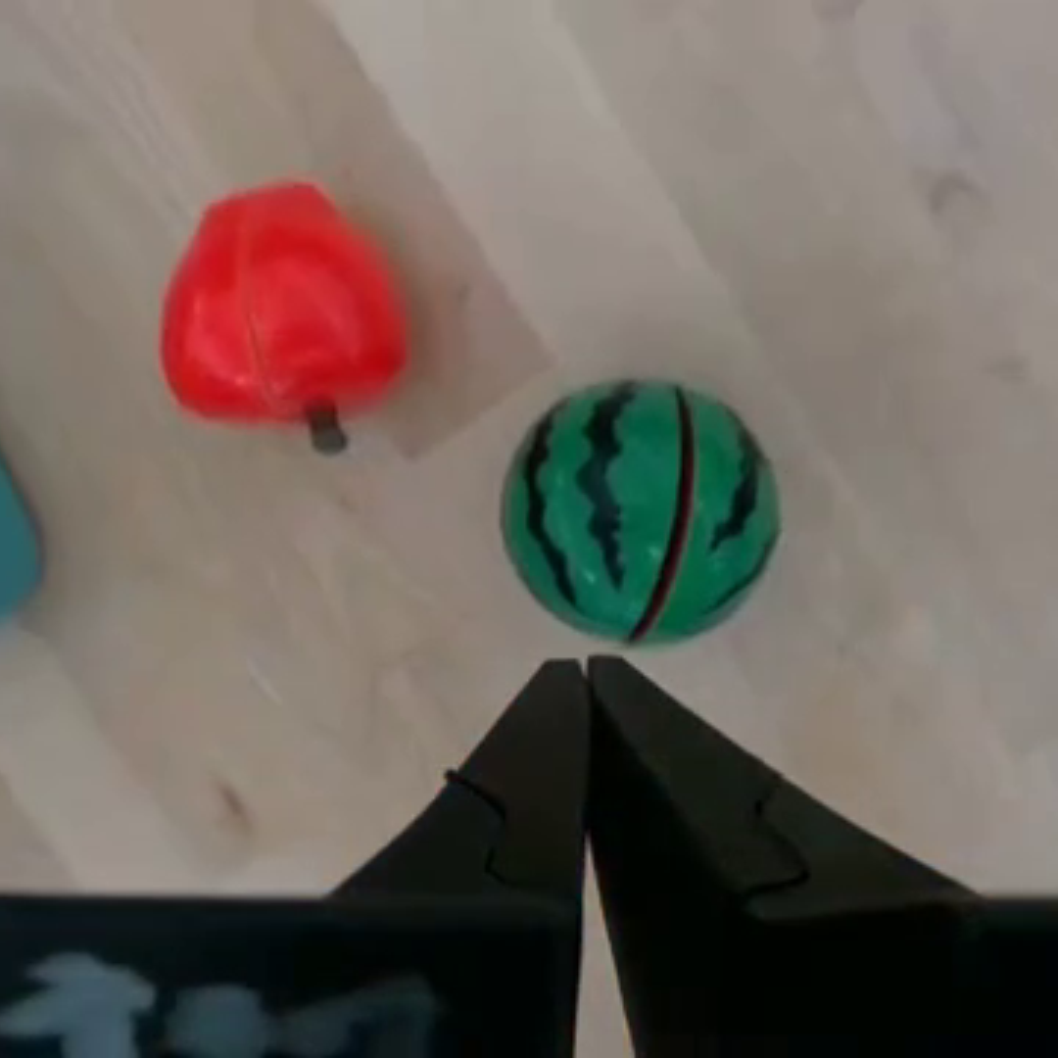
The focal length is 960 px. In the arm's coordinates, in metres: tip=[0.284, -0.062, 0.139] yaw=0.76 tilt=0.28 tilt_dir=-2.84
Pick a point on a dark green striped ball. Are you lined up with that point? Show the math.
Dark green striped ball: pixel (642, 518)
Spot straight below the gripper: (648, 525)
Gap right in the picture ≈ -0.001 m
Gap up in the picture ≈ 0.001 m
Picture right, in the arm's axes = (cos(yaw), sin(yaw)) = (cos(0.76), sin(0.76)) = (0.725, 0.689)
Picture up, in the arm's axes = (-sin(yaw), cos(yaw)) = (-0.689, 0.725)
Move = gap right * picture right + gap up * picture up = -0.001 * (0.725, 0.689) + 0.001 * (-0.689, 0.725) = (-0.001, 0.000) m
Goal = tip + move = (0.284, -0.062) + (-0.001, 0.000) = (0.283, -0.062) m
Distance to move = sqrt((-0.001)^2 + 0.000^2) = 0.001 m
Lined up (within 0.02 m)? 0.001 < 0.02, so yes
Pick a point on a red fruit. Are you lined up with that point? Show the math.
Red fruit: pixel (283, 318)
Spot straight below the gripper: (648, 525)
Gap right in the picture ≈ -0.081 m
Gap up in the picture ≈ 0.040 m
Picture right, in the arm's axes = (cos(yaw), sin(yaw)) = (cos(0.76), sin(0.76)) = (0.725, 0.689)
Picture up, in the arm's axes = (-sin(yaw), cos(yaw)) = (-0.689, 0.725)
Move = gap right * picture right + gap up * picture up = -0.081 * (0.725, 0.689) + 0.040 * (-0.689, 0.725) = (-0.086, -0.027) m
Goal = tip + move = (0.284, -0.062) + (-0.086, -0.027) = (0.198, -0.089) m
Distance to move = sqrt((-0.086)^2 + (-0.027)^2) = 0.090 m
Lined up (within 0.02 m)? 0.090 >= 0.02, so no
